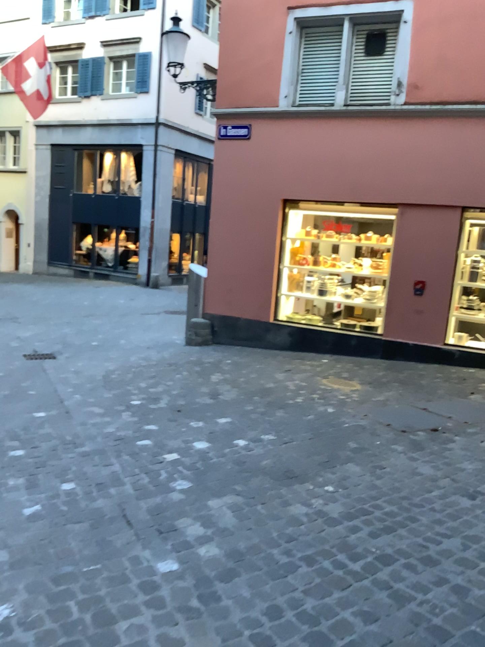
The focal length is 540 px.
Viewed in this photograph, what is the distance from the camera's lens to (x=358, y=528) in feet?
8.82

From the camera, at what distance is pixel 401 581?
2.24 m

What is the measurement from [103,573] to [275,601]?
71 cm

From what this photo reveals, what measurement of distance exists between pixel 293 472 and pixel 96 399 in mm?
2307

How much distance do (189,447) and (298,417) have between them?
3.67 feet

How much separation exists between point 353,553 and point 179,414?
2.40m

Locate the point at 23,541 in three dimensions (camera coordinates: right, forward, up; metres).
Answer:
(-0.99, 2.46, -1.02)

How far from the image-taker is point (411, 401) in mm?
4871

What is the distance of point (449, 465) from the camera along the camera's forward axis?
3.52 meters

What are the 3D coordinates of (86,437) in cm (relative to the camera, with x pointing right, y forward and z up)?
(-113, 394, -88)

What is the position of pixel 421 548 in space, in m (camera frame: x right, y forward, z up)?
(0.83, 2.51, -1.07)

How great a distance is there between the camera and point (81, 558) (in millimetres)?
2330

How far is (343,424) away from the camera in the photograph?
14.1 feet

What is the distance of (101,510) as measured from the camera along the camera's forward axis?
2.81m

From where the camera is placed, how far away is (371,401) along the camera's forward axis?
16.1 ft

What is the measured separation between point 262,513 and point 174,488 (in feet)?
1.91

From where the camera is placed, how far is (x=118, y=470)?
132 inches
